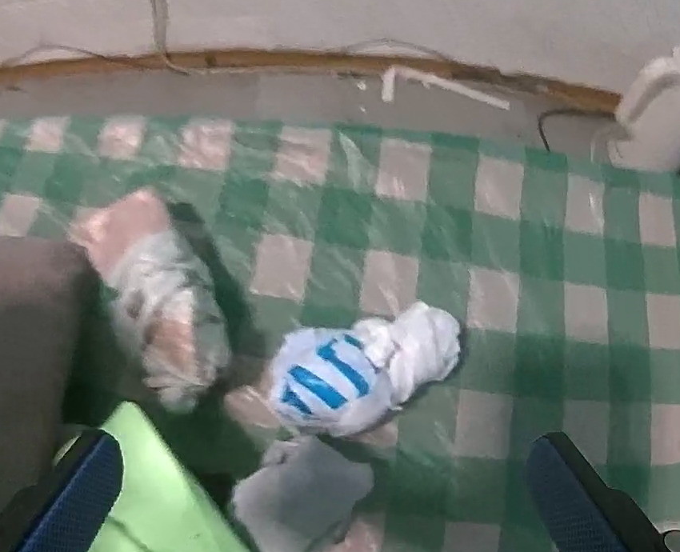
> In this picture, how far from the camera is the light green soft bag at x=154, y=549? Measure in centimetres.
It's 16.1 cm away.
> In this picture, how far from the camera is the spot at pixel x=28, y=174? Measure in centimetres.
It's 27.9 cm away.
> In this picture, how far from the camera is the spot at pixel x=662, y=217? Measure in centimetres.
It's 28.3 cm away.
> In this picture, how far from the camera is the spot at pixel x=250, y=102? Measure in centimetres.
It's 82.4 cm away.
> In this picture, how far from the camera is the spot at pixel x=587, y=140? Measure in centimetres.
It's 81.4 cm away.
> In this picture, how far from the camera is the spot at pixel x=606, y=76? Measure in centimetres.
It's 78.1 cm away.
